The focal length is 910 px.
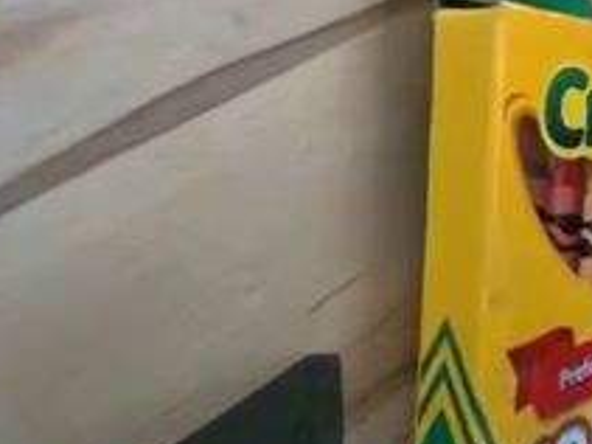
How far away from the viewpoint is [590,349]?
0.396 ft

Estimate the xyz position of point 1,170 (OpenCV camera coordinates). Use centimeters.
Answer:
(-2.7, -0.5, 9.1)

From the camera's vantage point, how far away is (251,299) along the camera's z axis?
0.105m

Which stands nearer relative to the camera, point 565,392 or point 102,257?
point 102,257

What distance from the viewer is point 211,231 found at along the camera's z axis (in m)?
0.102

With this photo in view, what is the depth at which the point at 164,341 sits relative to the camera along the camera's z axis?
10.0cm

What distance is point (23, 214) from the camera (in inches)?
3.62

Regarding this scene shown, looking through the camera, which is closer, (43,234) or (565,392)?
(43,234)

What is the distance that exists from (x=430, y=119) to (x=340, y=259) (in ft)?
0.073

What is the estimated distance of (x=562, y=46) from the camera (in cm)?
11.1

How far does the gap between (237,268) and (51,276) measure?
0.020 meters

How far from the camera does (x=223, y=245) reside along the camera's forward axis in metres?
0.103

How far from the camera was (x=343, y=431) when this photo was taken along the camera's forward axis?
114 millimetres

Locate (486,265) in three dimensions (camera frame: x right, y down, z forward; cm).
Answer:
(2.3, 0.5, 10.7)

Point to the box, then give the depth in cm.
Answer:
(579,394), 12.0 cm

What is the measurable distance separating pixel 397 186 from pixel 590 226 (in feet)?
0.089
